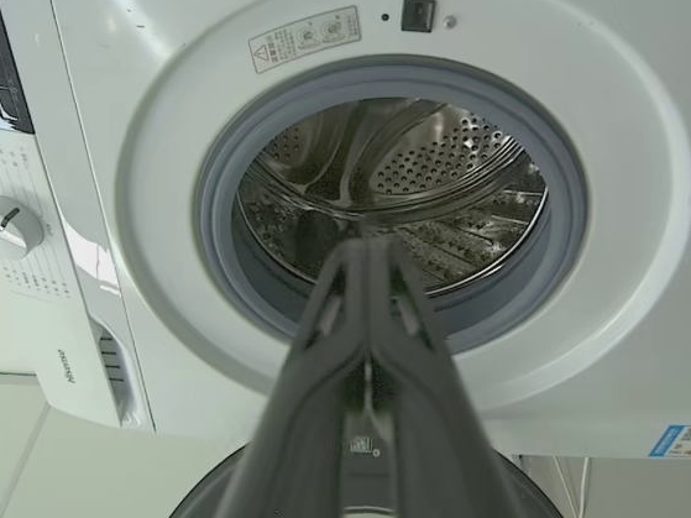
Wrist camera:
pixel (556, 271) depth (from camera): 0.559 m
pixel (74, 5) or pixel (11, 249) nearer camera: Pixel (74, 5)
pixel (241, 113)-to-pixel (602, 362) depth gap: 0.155 m
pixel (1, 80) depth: 0.439 m
